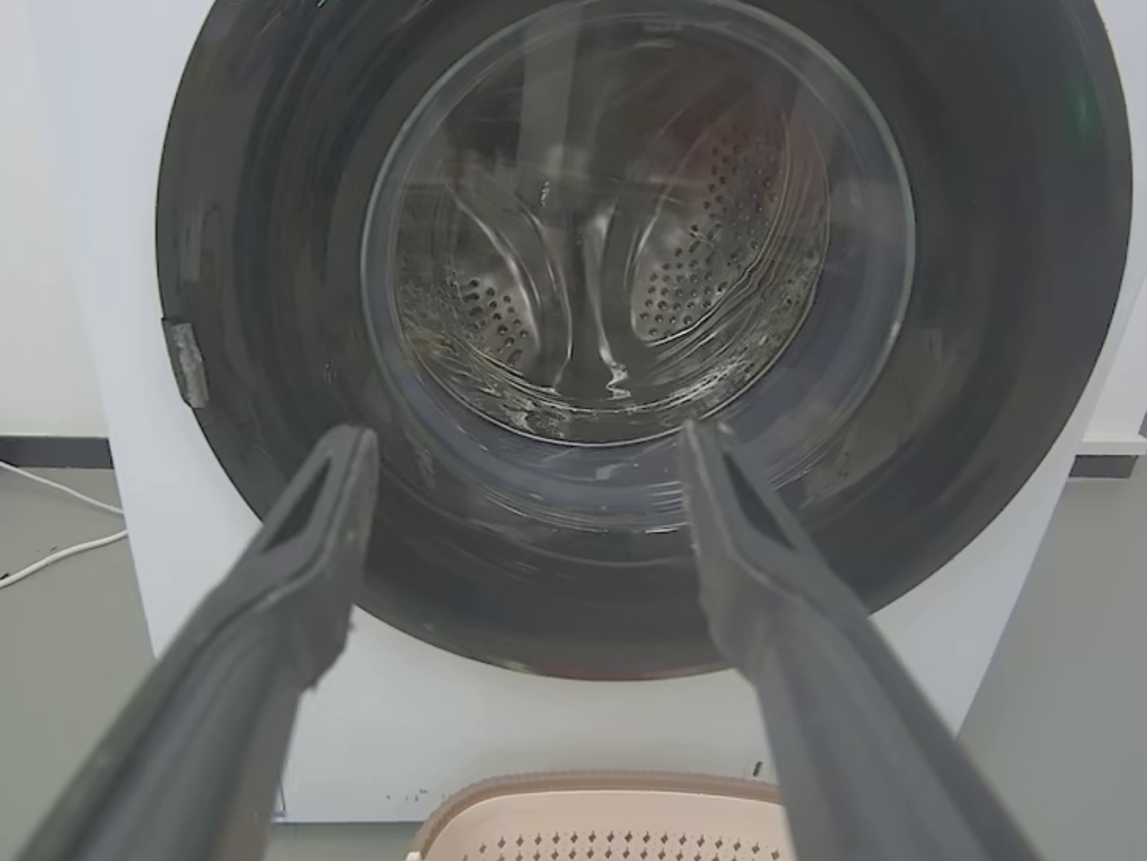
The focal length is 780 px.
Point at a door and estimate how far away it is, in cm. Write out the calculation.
Location: (1004, 246)
Edge pixels: (158, 266), (1122, 266)
Size in the image = 1122 − 158 = 964 px
Actual size ≈ 48.8 cm
Distance = focal length × actual size ÷ size in the image = 780 × 48.8 ÷ 964 = 39.5 cm
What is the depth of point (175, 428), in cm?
45.7
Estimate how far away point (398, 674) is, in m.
0.55
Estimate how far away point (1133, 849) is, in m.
0.66
